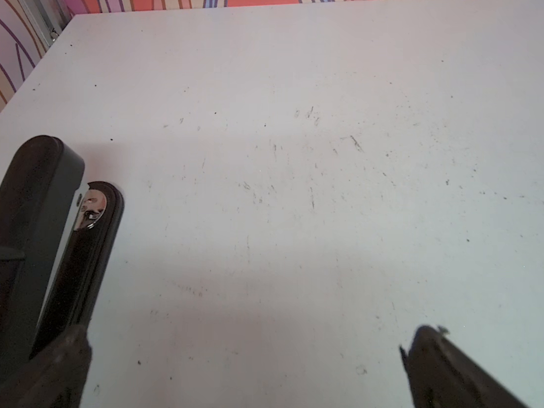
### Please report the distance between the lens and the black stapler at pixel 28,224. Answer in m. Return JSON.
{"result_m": 0.154}

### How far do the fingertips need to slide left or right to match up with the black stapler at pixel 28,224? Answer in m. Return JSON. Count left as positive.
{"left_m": 0.102}

